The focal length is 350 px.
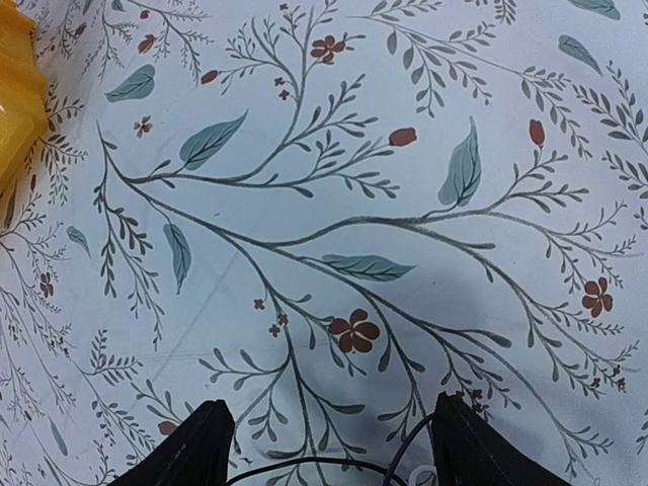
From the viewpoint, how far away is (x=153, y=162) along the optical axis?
13.2 cm

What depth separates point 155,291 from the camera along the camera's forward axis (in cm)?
12.8

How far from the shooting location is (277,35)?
0.411ft

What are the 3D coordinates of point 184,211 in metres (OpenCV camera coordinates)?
(-0.055, -0.012, 0.128)

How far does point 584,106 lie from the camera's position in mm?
101

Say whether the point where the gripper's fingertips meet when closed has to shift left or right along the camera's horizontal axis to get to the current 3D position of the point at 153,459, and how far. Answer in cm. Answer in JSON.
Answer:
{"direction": "left", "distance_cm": 4.0}

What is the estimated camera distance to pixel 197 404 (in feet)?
0.40

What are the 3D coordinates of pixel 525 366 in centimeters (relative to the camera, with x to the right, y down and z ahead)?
(6.9, 4.3, 10.1)

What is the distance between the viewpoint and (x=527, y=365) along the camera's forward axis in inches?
3.96

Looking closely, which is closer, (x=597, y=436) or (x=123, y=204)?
(x=597, y=436)

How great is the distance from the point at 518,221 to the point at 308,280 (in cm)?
7.5

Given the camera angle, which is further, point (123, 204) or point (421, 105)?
point (123, 204)

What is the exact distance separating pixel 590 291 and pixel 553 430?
0.177ft

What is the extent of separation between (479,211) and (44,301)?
213mm

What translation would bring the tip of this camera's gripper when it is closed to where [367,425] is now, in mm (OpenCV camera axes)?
(13, 13, 16)

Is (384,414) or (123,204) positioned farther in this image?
(123,204)

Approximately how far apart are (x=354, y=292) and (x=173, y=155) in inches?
3.58

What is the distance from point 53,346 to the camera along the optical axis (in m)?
0.14

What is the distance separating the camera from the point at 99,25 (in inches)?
5.92

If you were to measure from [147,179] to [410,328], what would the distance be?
12.0 cm

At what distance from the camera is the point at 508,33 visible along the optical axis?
4.24 inches

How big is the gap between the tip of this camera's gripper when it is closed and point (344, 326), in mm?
31

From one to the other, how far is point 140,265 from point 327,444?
4.07 inches

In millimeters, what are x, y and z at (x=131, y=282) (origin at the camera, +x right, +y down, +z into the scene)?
(-83, 18, 131)

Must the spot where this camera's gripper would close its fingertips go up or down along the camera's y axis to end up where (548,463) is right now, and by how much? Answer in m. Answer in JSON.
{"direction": "down", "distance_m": 0.034}
